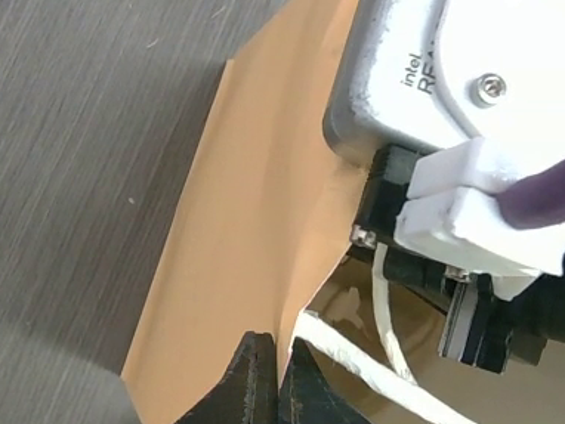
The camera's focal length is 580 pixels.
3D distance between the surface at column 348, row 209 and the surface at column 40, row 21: 28.7 cm
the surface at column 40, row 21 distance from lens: 34.0 cm
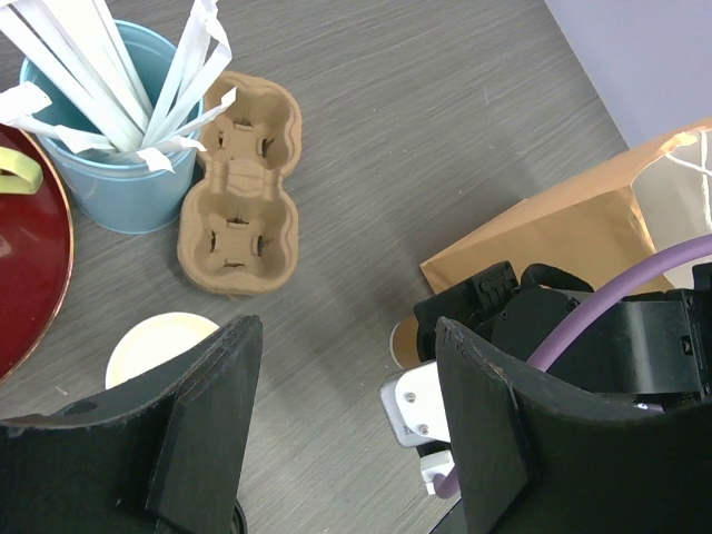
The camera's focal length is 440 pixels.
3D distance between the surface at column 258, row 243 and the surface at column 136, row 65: 18.5 cm
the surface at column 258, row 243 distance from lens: 44.1 cm
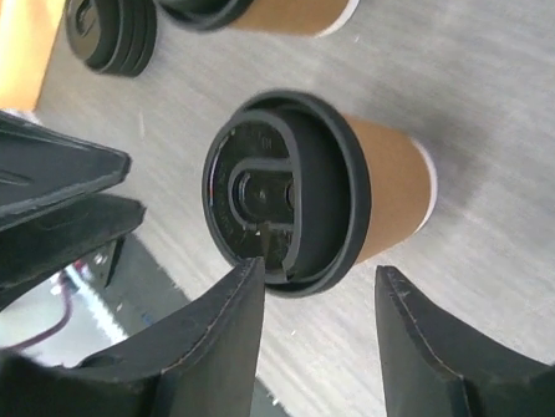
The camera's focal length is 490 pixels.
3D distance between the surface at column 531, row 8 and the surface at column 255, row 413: 32.9 cm
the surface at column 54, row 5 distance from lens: 54.0 cm
